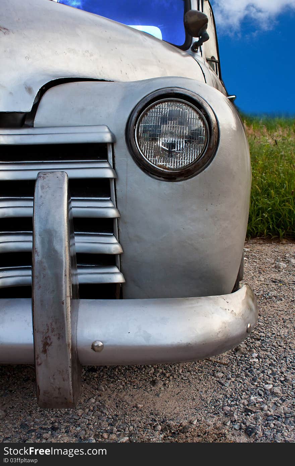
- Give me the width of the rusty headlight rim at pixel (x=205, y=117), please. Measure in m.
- around 0.225 m
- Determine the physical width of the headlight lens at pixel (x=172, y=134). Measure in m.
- around 0.176 m
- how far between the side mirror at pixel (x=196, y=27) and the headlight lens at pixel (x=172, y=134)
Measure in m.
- around 0.896 m
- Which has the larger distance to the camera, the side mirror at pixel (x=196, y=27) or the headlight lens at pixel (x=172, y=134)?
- the side mirror
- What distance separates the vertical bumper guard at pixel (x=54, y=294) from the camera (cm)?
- around 140.4 cm
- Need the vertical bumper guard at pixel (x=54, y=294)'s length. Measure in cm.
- around 51.0 cm
